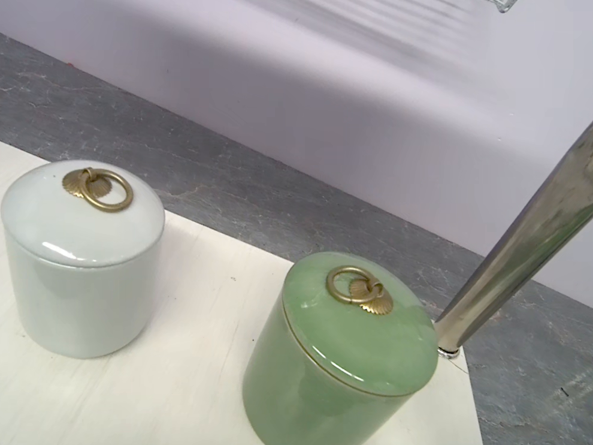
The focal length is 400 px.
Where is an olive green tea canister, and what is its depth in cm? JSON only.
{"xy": [345, 354], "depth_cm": 17.3}
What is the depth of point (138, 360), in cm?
24.1
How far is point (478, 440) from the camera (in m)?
0.273
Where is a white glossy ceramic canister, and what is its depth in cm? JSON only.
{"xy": [81, 243], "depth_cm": 18.1}
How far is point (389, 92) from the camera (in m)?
0.514
